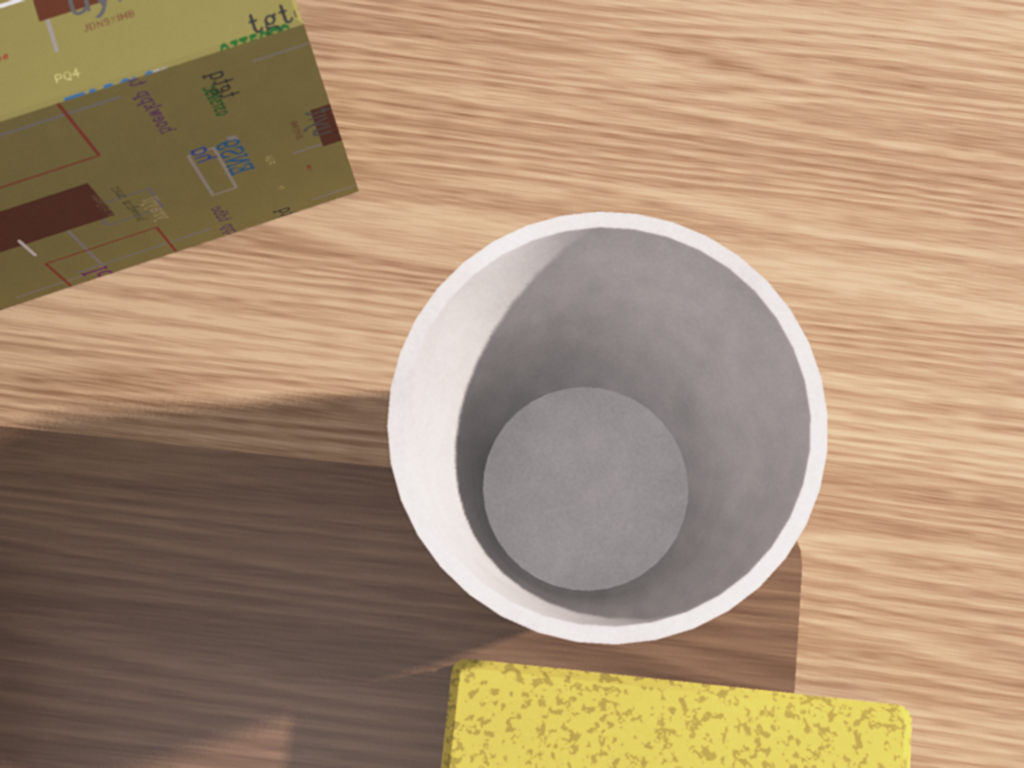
Please identify which of the point at x=190, y=673 and the point at x=543, y=605 is nearest the camera. The point at x=543, y=605, I think.
What's the camera depth reading for the cup at pixel x=607, y=428 (centimetres)? Approximately 33.4 centimetres.
How much further from the camera does the point at x=14, y=435 appear to be than the point at x=657, y=293 (centimetres)? Approximately 6.1 centimetres.
Estimate the camera's range to the point at x=435, y=475. (Unit: centimetres) The depth is 27.1 centimetres.
Depth of the point at x=439, y=575 from the viewer (centimetres)? About 33.0 centimetres from the camera.
Could you estimate how far the point at x=680, y=215 is from the camera (centimetres)? Maybe 35.1 centimetres.
Please estimate how far the point at x=190, y=673 lies from the cup at pixel x=607, y=428. (Unit: centimetres) My estimate is 11.7 centimetres.
